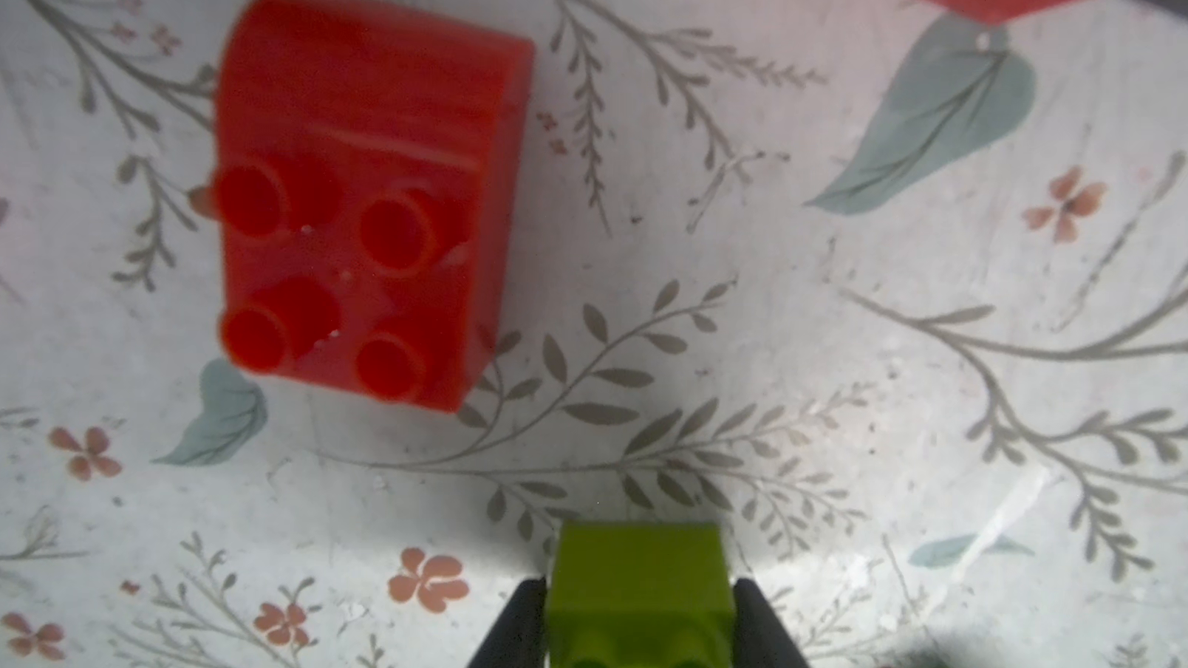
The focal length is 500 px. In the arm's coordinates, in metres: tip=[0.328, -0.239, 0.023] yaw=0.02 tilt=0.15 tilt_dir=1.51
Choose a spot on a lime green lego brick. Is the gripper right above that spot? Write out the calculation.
Lime green lego brick: at (640, 616)
Going straight down, the gripper lands at: (632, 602)
Error right in the picture ~ 0.001 m
Error up in the picture ~ 0.009 m, ignoring height (the point only appears below the landing spot because of the viewpoint)
Picture right, in the arm's axes = (cos(yaw), sin(yaw)) = (cos(0.02), sin(0.02)) = (1.000, 0.020)
Picture up, in the arm's axes = (-sin(yaw), cos(yaw)) = (-0.020, 1.000)
Move = error right * picture right + error up * picture up = 0.001 * (1.000, 0.020) + 0.009 * (-0.020, 1.000) = (0.001, 0.009) m
New position = tip + move = (0.328, -0.239) + (0.001, 0.009) = (0.329, -0.230) m
Distance to move = sqrt(0.001**2 + 0.009**2) = 0.009 m
Lined up (within 0.02 m)? 0.009 < 0.02, so yes
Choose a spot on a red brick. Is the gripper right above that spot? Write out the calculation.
Red brick: at (362, 202)
Going straight down, the gripper lands at: (632, 602)
Error right in the picture ~ -0.033 m
Error up in the picture ~ 0.073 m
Picture right, in the arm's axes = (cos(yaw), sin(yaw)) = (cos(0.02), sin(0.02)) = (1.000, 0.020)
Picture up, in the arm's axes = (-sin(yaw), cos(yaw)) = (-0.020, 1.000)
Move = error right * picture right + error up * picture up = -0.033 * (1.000, 0.020) + 0.073 * (-0.020, 1.000) = (-0.034, 0.072) m
New position = tip + move = (0.328, -0.239) + (-0.034, 0.072) = (0.294, -0.167) m
Distance to move = sqrt((-0.034)**2 + 0.072**2) = 0.080 m
Lined up (within 0.02 m)? 0.080 >= 0.02, so no
